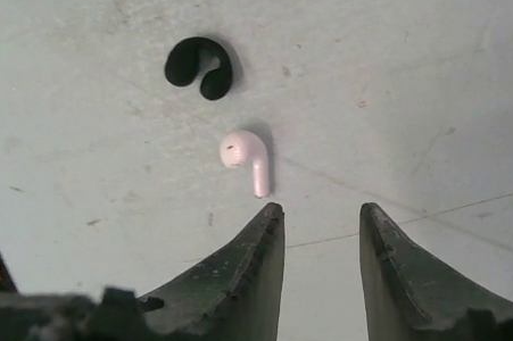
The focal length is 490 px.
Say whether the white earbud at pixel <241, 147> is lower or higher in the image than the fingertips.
Higher

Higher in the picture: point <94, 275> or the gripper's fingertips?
The gripper's fingertips

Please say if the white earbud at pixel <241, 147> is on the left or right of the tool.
Left

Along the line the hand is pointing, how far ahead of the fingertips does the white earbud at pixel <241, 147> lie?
Approx. 2.0 in

